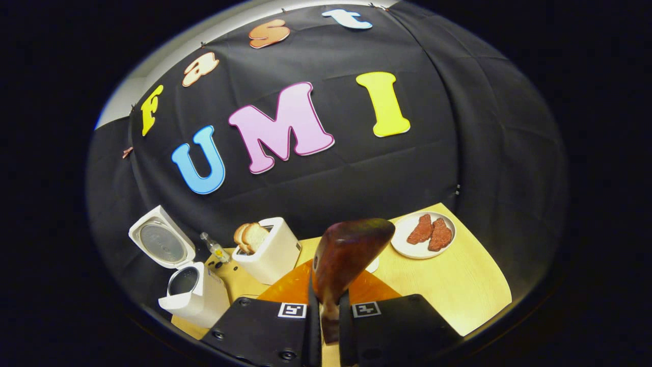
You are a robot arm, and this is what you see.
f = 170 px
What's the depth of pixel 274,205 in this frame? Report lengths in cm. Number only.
65.3
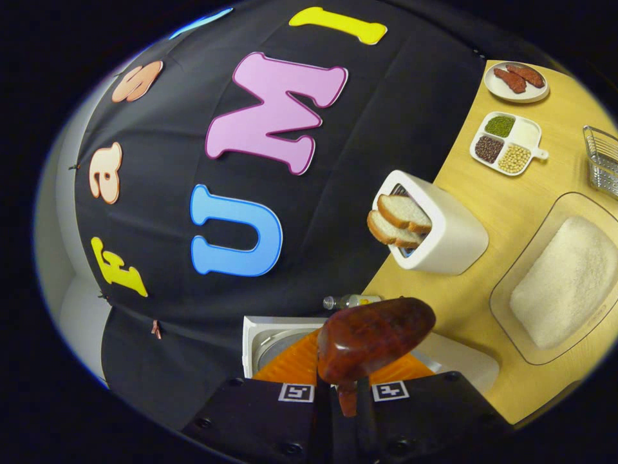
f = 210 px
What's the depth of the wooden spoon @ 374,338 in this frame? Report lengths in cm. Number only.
6.1
